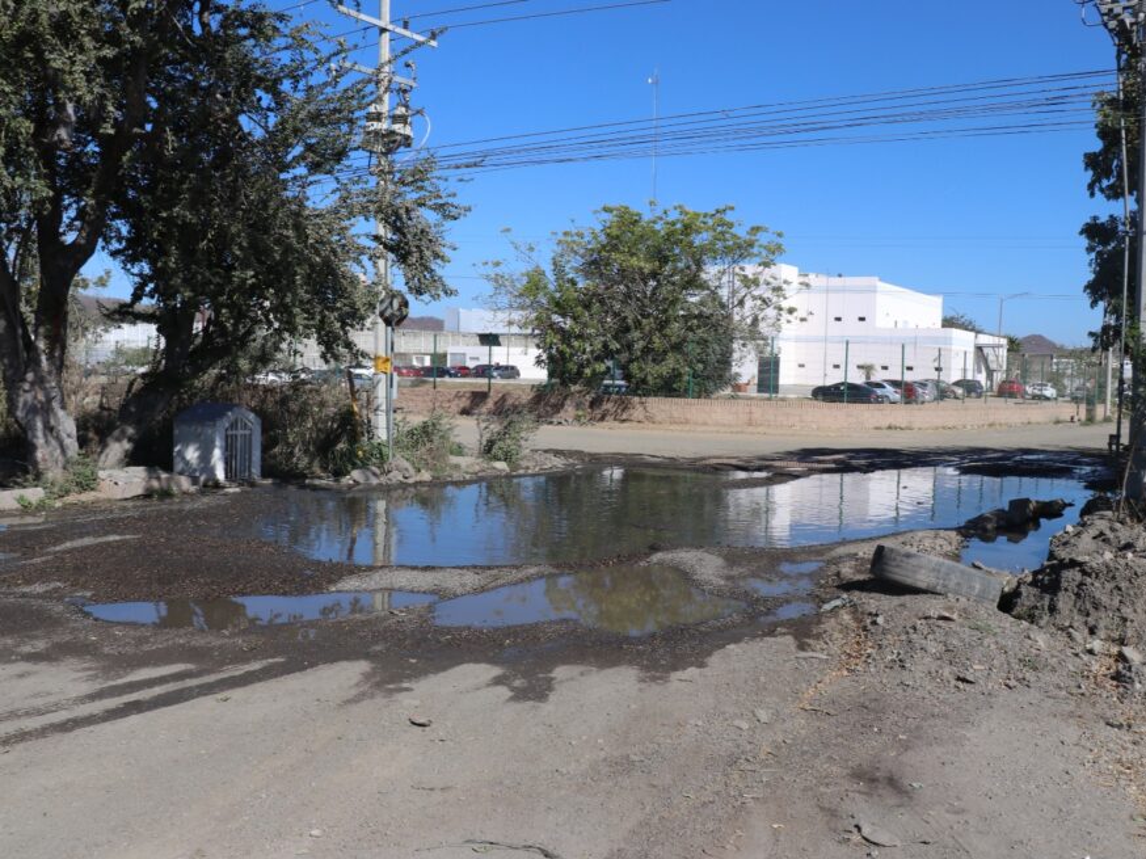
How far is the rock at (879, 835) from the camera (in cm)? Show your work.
Endpoints: (854, 825), (899, 845)
Actual size ~ 21.9 cm
Size in pixels = sqrt((899 - 854)**2 + (845 - 825)**2) = 49 px
Focal length ~ 1060 px
Depth = focal length * actual size / size in pixels = 1060 * 21.9 / 49 = 473.8 cm
